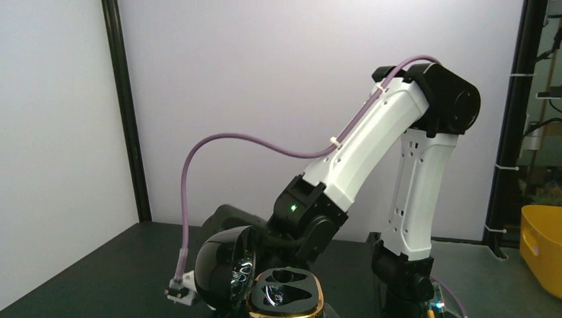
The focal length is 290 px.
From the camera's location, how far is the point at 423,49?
66.4 centimetres

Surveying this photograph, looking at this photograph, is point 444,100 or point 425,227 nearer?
point 444,100

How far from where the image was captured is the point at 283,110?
0.783 metres

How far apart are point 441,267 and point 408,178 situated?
1.194 feet

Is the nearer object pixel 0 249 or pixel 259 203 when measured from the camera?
pixel 0 249

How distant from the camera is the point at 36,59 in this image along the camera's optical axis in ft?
2.059

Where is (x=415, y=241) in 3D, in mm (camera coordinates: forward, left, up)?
(427, -196, -119)

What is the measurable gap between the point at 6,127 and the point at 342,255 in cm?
78.5

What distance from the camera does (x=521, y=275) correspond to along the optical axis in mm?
615

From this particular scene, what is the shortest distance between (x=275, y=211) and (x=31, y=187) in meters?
0.610

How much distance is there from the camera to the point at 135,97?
879mm

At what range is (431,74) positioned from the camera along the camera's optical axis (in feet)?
1.118

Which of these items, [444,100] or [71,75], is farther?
[71,75]

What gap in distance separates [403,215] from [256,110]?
50.3 centimetres

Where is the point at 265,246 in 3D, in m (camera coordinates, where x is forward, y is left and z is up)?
(0.314, 0.020, -0.093)

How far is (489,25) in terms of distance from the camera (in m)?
0.620

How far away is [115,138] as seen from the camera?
855 mm

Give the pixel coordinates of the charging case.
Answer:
(285,295)
